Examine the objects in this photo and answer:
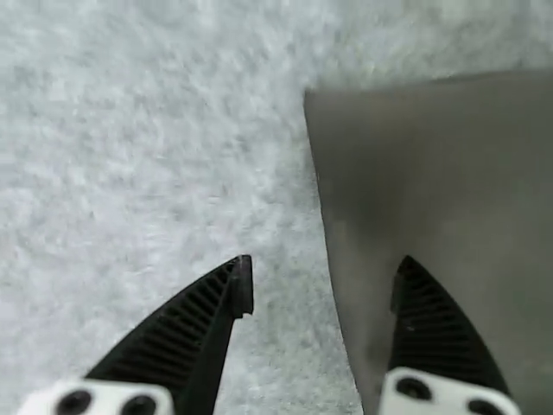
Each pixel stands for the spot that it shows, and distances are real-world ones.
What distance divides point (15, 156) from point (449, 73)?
155mm

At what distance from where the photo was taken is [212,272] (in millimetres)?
119

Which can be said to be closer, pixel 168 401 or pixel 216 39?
pixel 168 401

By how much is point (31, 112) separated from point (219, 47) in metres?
0.068

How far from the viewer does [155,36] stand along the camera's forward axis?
123mm

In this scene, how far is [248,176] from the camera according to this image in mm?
150

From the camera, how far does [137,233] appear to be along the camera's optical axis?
0.160 m

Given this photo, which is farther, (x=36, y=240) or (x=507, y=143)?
(x=36, y=240)

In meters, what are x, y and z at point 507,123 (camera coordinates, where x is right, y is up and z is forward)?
(0.076, 0.025, 0.125)

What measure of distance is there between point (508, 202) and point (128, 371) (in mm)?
129

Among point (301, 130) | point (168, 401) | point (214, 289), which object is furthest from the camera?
point (301, 130)

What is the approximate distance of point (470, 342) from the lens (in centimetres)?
8.8

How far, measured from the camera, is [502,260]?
5.54 inches

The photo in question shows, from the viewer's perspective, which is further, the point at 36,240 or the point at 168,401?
the point at 36,240

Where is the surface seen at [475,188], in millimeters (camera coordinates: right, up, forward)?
(71, 5, 135)

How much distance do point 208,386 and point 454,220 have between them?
3.93 inches

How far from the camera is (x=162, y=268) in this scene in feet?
0.542

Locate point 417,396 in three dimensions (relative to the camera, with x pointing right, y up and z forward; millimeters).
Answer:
(28, -36, 75)

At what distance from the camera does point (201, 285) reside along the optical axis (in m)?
0.114

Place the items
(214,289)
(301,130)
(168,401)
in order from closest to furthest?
(168,401), (214,289), (301,130)

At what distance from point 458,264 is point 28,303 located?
172 millimetres

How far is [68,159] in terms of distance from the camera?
143mm

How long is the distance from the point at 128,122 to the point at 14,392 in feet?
0.506
